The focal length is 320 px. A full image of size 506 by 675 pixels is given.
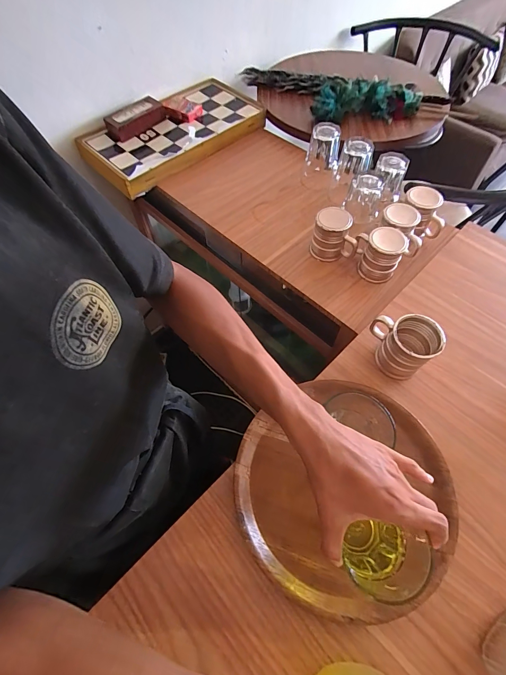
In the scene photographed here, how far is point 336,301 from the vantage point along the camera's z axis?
0.647 m

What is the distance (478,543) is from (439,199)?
62.7 cm

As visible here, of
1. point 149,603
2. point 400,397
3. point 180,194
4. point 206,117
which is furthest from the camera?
point 206,117

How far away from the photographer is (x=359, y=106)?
36.91 inches

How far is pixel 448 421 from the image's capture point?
1.638ft

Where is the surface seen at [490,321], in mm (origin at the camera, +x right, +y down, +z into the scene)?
(436, -29, 585)

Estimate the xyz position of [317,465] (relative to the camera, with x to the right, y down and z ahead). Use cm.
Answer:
(5.9, 11.6, 28.7)

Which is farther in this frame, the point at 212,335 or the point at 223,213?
the point at 223,213

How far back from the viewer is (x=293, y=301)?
0.838 meters

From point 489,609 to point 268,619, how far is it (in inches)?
10.57

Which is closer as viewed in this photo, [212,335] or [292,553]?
[212,335]

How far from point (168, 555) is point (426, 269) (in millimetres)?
665

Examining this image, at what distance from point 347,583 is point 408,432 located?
8.54 inches

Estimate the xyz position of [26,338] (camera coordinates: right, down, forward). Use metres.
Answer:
(-0.152, 0.001, 0.213)

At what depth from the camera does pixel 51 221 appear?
0.225m

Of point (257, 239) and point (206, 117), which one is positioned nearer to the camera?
point (257, 239)

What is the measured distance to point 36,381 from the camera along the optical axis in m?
0.229

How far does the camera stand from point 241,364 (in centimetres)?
33.5

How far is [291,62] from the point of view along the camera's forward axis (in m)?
1.133

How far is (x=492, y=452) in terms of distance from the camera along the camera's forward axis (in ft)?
1.558

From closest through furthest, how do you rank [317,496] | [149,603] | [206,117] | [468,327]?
[317,496] → [149,603] → [468,327] → [206,117]

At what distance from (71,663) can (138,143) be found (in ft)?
3.356

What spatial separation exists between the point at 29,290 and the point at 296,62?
1.410 m
